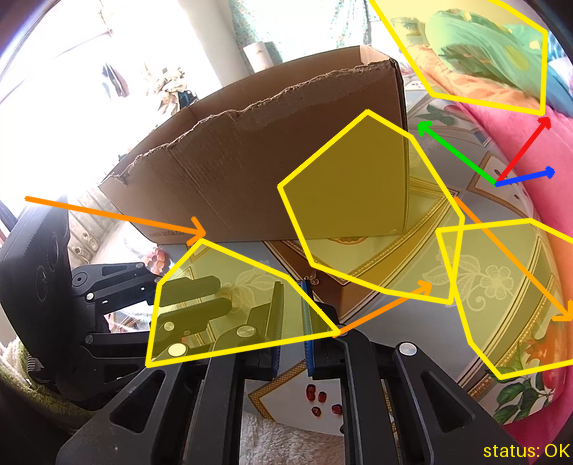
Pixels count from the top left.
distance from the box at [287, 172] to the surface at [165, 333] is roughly 119 mm
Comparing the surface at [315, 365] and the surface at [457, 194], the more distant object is the surface at [457, 194].
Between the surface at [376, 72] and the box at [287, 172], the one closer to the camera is the surface at [376, 72].
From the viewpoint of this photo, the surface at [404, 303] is 114 mm away.
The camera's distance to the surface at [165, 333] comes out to 106 mm.
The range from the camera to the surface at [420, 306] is 108 mm.
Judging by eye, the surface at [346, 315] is 125 mm from the camera.
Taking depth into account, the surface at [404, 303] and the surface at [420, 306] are 10 mm apart.
